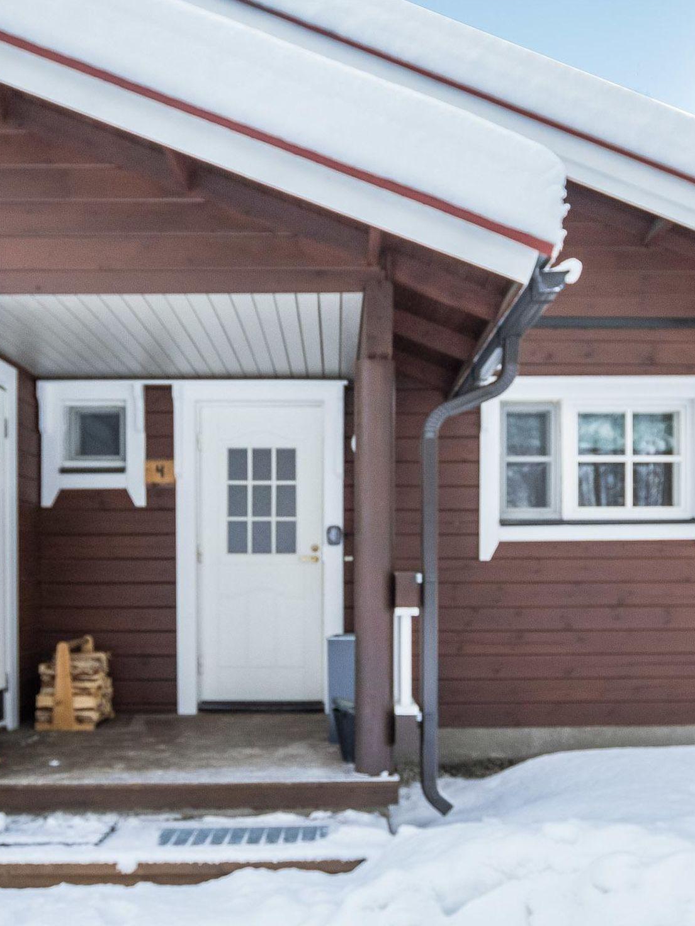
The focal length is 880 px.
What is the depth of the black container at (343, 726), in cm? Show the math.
Opposite edges: (344, 698), (344, 761)
Actual span ≈ 29.2 cm
Span in pixels = 761 - 698 = 63 px
Distance from the camera = focal length * actual span / span in pixels = 880 * 29.2 / 63 = 407.9 cm
